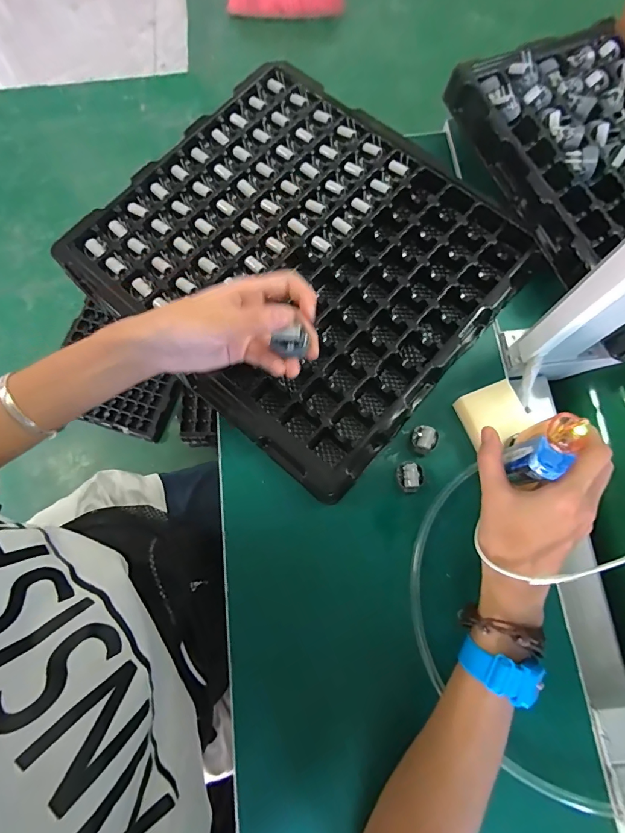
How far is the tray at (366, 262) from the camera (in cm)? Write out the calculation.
Edges: (147, 163), (422, 401)
True size ≈ 38.5 cm
Size in the image = √((422 − 147)² + (401 − 163)²) = 364 px
Focal length ≈ 410 px
Depth = focal length × true size / size in the image = 410 × 38.5 / 364 = 43.4 cm
